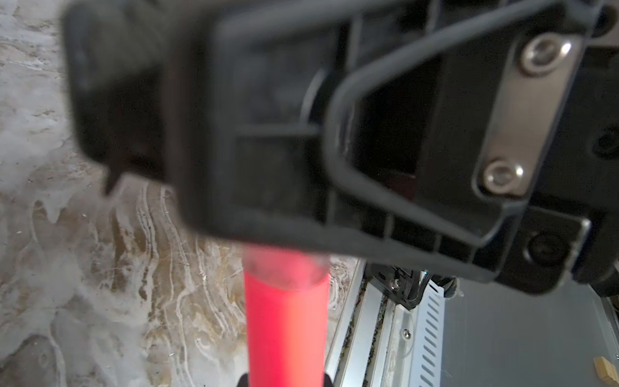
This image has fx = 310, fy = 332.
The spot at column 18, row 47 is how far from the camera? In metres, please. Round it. Around 0.28 m.
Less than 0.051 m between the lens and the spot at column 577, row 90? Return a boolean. False
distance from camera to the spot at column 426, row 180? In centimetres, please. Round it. Around 7 cm.
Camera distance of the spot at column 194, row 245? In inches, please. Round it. Around 11 in.
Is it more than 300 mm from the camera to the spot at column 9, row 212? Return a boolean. False
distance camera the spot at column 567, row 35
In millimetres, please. Around 63 mm.
